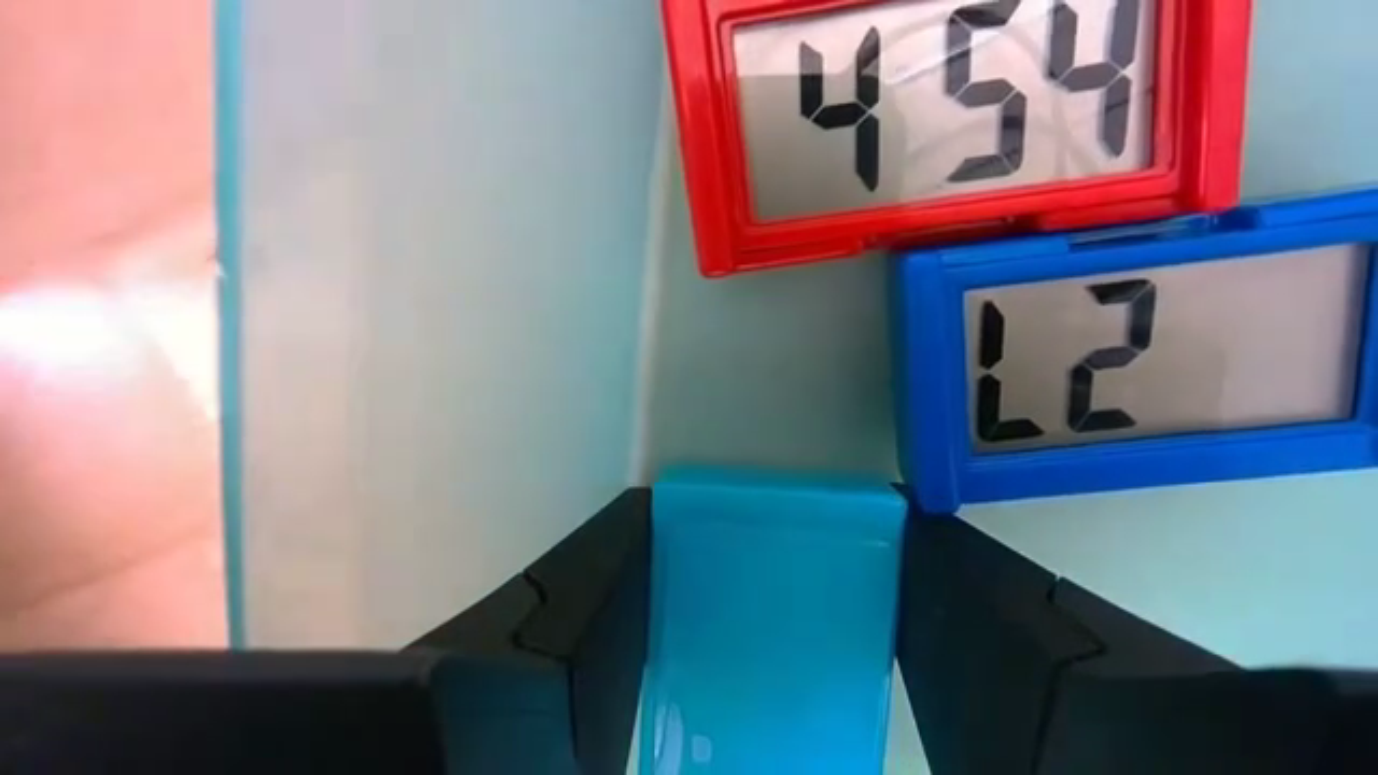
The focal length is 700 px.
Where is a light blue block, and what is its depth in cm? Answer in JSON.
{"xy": [771, 547], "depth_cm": 8.7}
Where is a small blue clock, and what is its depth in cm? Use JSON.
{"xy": [1135, 356], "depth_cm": 8.1}
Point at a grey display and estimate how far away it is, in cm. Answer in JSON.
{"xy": [1208, 345], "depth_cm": 8.0}
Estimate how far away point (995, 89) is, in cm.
7.6
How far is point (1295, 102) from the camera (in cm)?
9.0
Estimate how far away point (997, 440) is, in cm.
8.5
